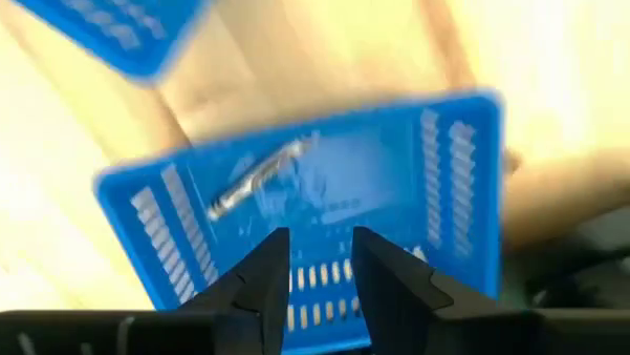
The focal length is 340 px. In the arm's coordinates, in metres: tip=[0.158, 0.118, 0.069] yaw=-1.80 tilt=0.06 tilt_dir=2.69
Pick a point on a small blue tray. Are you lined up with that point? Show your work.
Small blue tray: at (305, 214)
Spot straight below the gripper: (315, 155)
Error right in the image ~ -0.005 m
Error up in the image ~ -0.036 m
Image right, in the arm's axes = (cos(yaw), sin(yaw)) = (cos(-1.80), sin(-1.80)) = (-0.227, -0.974)
Image up, in the arm's axes = (-sin(yaw), cos(yaw)) = (0.974, -0.227)
Move = error right * image right + error up * image up = -0.005 * (-0.227, -0.974) + (-0.036) * (0.974, -0.227) = (-0.034, 0.013) m
Target = tip + move = (0.158, 0.118) + (-0.034, 0.013) = (0.124, 0.131) m
Distance to move = sqrt((-0.034)**2 + 0.013**2) = 0.036 m
Lined up (within 0.02 m)? 0.036 >= 0.02, so no
